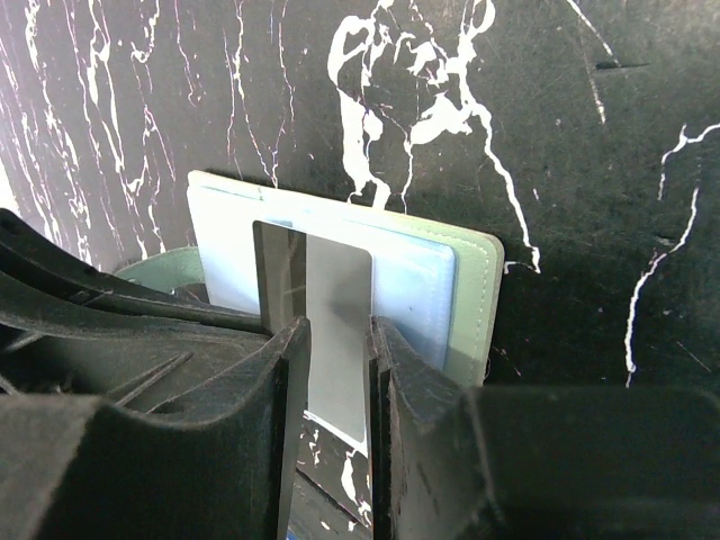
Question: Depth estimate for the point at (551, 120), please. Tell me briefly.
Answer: Roughly 0.100 m from the viewpoint.

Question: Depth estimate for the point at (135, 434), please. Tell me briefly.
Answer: Roughly 0.037 m from the viewpoint.

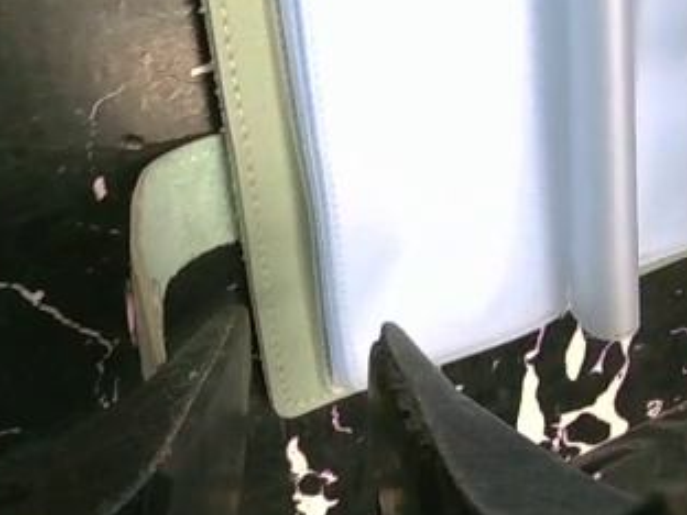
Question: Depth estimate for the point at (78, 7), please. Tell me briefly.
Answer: Roughly 0.138 m from the viewpoint.

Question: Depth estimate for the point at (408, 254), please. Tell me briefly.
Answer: Roughly 0.172 m from the viewpoint.

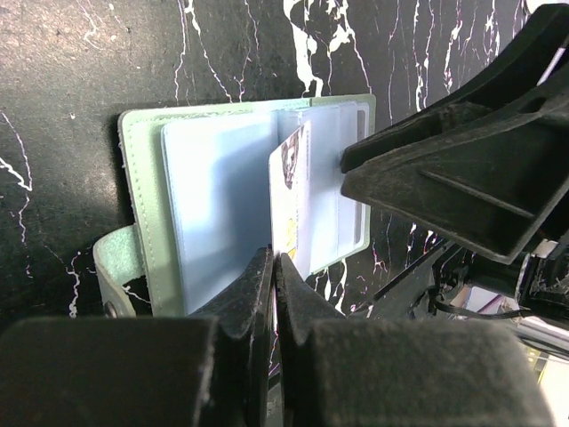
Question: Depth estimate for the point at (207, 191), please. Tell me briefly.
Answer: Roughly 0.141 m from the viewpoint.

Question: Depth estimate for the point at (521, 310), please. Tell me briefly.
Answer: Roughly 0.375 m from the viewpoint.

